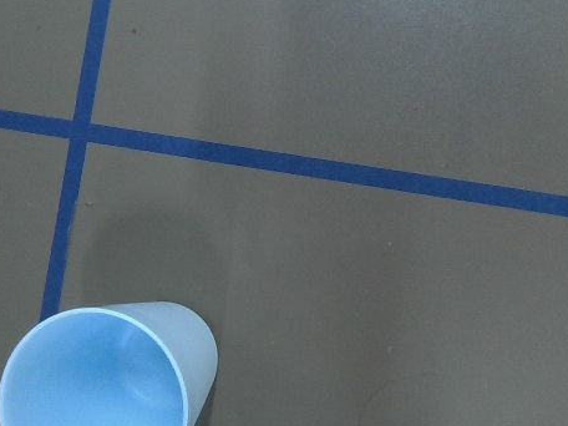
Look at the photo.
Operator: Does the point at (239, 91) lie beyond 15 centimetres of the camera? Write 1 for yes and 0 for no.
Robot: 1
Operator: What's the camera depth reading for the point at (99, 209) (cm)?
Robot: Around 31.1 centimetres
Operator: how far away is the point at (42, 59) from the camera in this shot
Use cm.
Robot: Around 31.4 centimetres
